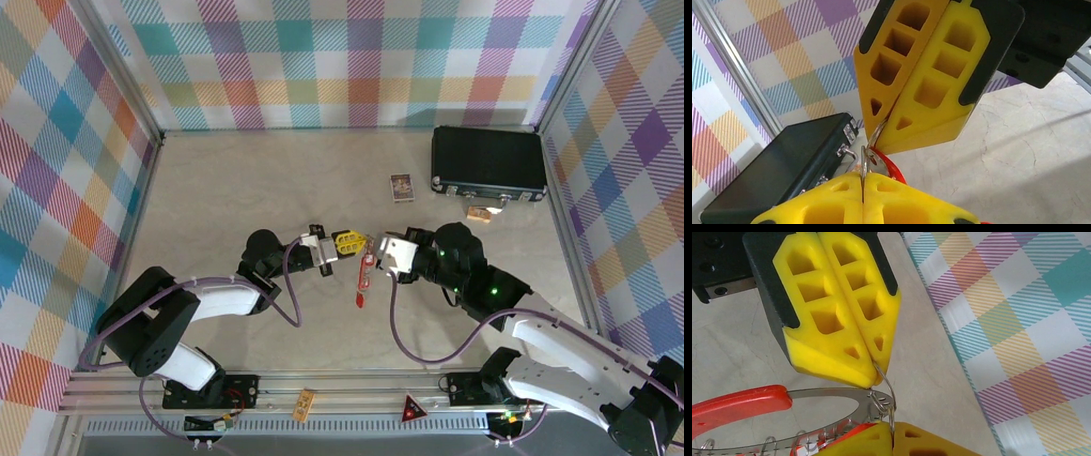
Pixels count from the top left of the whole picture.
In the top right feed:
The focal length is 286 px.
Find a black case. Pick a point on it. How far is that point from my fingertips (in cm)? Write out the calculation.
Where the fingertips would meet: pixel (862, 190), depth ~ 9.3 cm
Black case: pixel (778, 176), depth ~ 50.6 cm
Ahead = object depth - fingertip depth = 50.6 - 9.3 = 41.3 cm
Right of the fingertips ~ -14.8 cm
Down from the fingertips ~ 13.2 cm
Total distance = sqrt(ahead**2 + right**2 + down**2) = sqrt(41.3**2 + (-14.8)**2 + 13.2**2) = 45.8 cm
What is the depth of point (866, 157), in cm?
11.0
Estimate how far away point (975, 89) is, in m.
0.097
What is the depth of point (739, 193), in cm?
50.9
